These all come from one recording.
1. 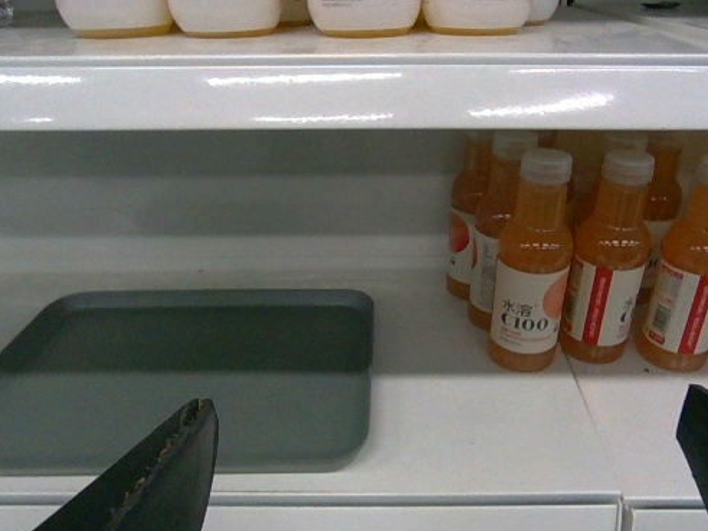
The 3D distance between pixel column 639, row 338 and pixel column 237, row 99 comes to 43.4 centimeters.
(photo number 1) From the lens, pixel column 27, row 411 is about 49.7 centimeters away.
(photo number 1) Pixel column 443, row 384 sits 50.6 centimeters from the camera.
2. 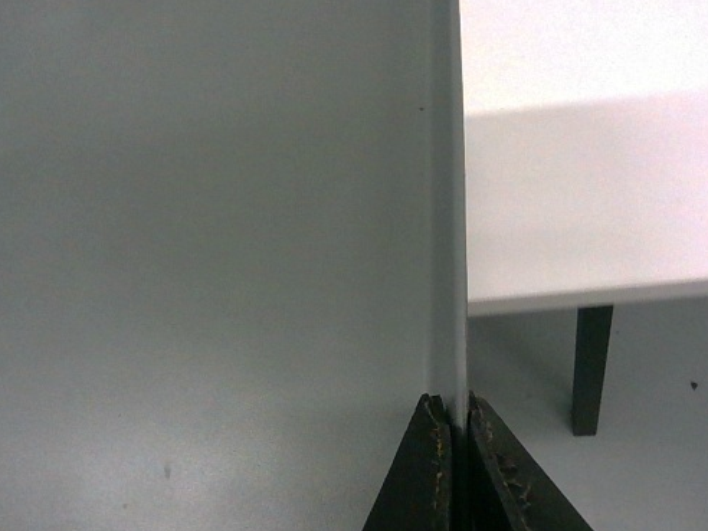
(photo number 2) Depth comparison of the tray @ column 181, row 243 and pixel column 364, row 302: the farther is the tray @ column 181, row 243.
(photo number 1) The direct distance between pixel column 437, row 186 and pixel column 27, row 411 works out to 44.6 centimeters.
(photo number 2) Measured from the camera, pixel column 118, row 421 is 12.6 centimeters away.
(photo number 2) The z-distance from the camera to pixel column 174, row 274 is 14.1 centimeters.
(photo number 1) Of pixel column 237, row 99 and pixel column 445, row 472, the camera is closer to pixel column 237, row 99.
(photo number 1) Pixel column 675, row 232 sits 47.4 centimeters from the camera.
